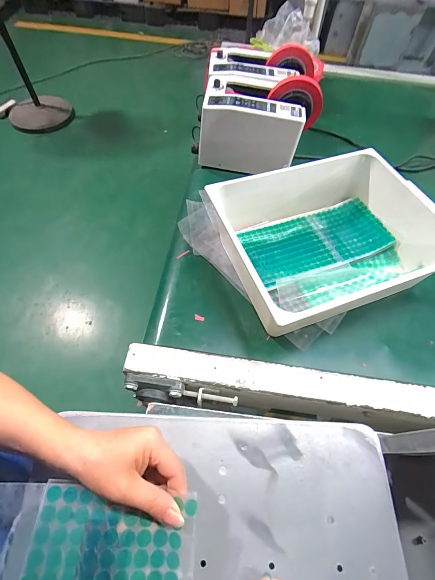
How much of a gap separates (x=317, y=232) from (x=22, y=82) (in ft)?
7.980

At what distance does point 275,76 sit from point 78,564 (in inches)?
34.47

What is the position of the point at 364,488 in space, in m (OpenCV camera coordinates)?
(0.143, 0.193, 0.294)

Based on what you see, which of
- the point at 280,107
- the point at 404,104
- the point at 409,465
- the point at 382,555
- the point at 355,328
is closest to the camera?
the point at 382,555

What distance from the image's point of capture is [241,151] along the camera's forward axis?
674 mm

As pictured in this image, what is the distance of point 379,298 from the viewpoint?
562 mm

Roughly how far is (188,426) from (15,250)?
1.618 metres

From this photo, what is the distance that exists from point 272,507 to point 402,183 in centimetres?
57.5

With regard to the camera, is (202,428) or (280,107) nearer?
(202,428)

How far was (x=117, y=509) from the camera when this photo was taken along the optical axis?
247 millimetres

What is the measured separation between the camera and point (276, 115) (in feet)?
2.017

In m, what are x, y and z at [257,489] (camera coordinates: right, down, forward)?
(0.039, 0.192, 0.292)

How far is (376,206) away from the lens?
0.617 meters

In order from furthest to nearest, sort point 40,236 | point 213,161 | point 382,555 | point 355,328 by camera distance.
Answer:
point 40,236 → point 213,161 → point 355,328 → point 382,555

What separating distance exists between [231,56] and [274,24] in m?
0.221

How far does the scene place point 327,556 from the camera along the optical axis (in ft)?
0.884

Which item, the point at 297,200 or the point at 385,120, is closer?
the point at 297,200

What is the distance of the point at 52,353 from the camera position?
1.286 metres

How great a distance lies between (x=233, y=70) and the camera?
0.667 m

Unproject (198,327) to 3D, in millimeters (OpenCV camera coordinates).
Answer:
(-32, 63, 511)

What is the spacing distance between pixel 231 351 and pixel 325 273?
0.769ft

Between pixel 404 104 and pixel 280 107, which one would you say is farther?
pixel 404 104

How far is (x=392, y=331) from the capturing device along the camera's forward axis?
1.719 feet
